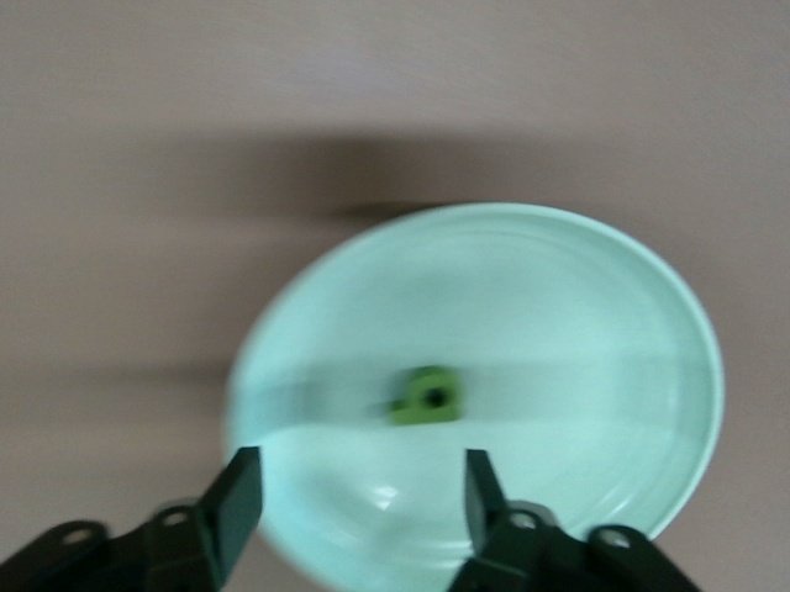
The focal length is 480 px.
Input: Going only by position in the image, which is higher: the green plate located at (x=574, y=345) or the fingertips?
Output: The green plate located at (x=574, y=345) is higher in the image.
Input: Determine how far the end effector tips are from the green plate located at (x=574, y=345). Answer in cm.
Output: That's about 10.4 cm.
